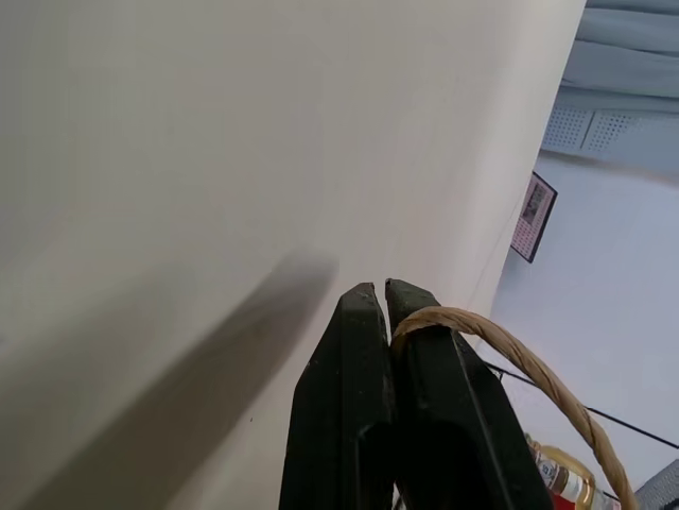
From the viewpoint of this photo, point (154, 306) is seven centimetres away.
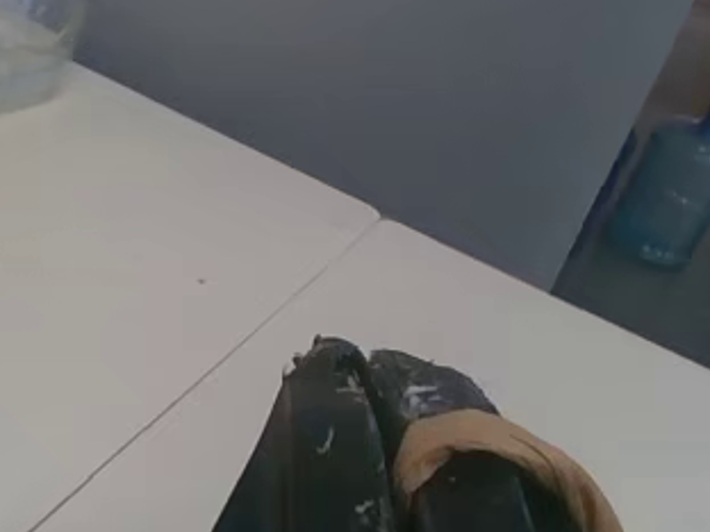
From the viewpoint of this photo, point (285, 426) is seven centimetres away.
